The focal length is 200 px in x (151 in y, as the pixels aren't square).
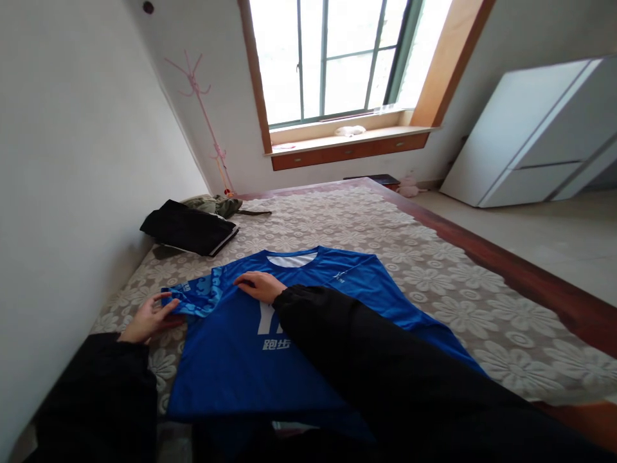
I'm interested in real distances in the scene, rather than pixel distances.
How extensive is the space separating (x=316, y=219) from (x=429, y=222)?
34.7 centimetres

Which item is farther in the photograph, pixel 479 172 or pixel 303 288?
pixel 479 172

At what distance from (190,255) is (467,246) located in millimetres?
803

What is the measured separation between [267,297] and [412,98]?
2961 millimetres

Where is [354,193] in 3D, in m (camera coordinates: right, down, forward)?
(0.195, -0.226, 0.989)

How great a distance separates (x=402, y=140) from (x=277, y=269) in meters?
2.320

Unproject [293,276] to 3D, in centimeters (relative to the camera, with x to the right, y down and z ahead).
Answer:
(-4.2, 15.7, 53.2)

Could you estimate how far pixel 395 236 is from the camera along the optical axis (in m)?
0.697

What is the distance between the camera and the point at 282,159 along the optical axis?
1965 mm

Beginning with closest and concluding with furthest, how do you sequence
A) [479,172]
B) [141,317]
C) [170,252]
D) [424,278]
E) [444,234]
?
[141,317] < [424,278] < [170,252] < [444,234] < [479,172]

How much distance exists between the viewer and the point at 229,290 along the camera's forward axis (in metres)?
0.482

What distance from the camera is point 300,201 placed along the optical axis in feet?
3.006

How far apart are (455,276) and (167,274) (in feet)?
2.455

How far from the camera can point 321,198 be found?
0.944m

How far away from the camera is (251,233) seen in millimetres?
704

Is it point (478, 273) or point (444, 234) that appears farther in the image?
point (444, 234)

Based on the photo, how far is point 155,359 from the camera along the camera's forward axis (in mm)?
336

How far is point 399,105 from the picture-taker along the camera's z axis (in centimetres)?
235.9

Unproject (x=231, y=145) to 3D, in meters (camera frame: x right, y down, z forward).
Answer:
(-0.641, -0.960, 1.580)

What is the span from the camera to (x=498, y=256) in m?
0.638

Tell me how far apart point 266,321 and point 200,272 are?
0.897 feet

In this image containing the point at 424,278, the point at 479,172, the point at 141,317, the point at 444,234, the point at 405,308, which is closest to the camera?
the point at 141,317

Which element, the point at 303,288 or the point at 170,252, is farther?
the point at 170,252
